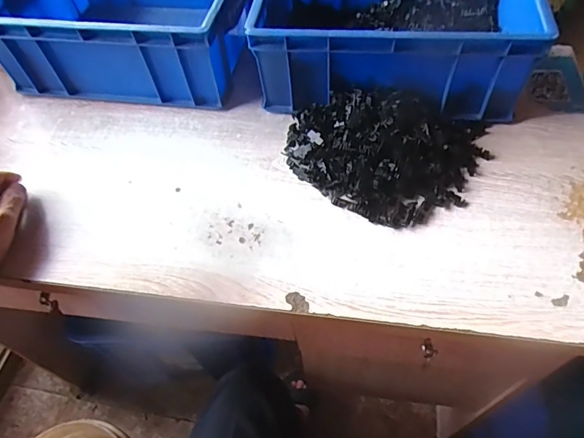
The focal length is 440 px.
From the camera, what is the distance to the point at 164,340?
1.018m

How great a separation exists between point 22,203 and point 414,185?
0.461m

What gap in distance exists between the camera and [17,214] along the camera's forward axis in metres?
0.505

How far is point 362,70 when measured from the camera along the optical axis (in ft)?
1.781

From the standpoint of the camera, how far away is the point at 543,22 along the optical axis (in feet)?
1.548

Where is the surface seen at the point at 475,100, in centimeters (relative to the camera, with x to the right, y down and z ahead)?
(22.8, -14.7, 54.5)

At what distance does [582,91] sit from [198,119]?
0.522m

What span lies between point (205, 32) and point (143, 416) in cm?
99.7

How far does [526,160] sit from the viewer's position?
20.72 inches

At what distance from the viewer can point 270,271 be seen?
0.467 meters

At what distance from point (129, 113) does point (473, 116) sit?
47.0 cm

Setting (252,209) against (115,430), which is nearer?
(252,209)

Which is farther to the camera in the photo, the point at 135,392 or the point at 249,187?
the point at 135,392

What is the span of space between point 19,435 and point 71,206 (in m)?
0.942

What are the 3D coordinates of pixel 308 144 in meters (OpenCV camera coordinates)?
(0.020, -0.093, 0.546)

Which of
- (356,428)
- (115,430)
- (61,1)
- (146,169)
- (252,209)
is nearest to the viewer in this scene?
(252,209)

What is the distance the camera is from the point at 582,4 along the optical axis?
205.8 centimetres

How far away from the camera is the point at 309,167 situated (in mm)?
532

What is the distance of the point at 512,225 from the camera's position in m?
0.476

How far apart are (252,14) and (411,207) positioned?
294 mm

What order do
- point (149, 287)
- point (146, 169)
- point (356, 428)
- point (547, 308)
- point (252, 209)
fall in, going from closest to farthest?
point (547, 308)
point (149, 287)
point (252, 209)
point (146, 169)
point (356, 428)

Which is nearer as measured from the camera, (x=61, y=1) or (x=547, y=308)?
(x=547, y=308)

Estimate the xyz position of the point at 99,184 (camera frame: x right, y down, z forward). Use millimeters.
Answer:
(-252, -45, 573)
